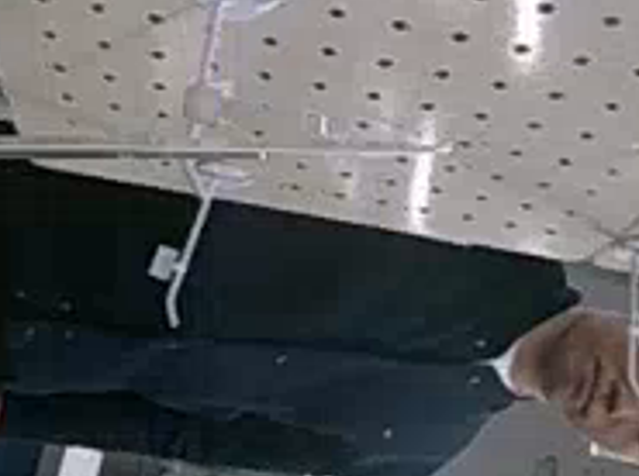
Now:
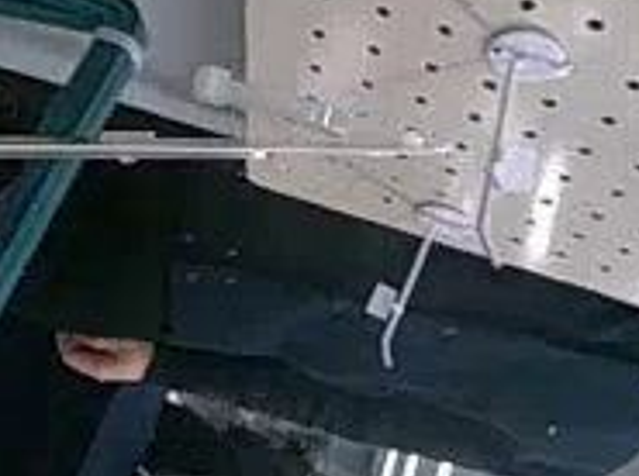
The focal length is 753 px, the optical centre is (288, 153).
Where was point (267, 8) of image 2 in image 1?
out of view
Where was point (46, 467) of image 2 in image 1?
out of view
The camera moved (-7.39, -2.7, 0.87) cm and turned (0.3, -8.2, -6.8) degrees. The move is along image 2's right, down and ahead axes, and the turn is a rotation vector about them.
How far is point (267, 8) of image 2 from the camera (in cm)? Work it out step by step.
Same point in image 1: out of view, so can't triangulate
Depth by eye ≈ 37.1 cm
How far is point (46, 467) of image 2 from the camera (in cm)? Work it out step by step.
Same point in image 1: out of view, so can't triangulate
Depth by eye ≈ 131.8 cm
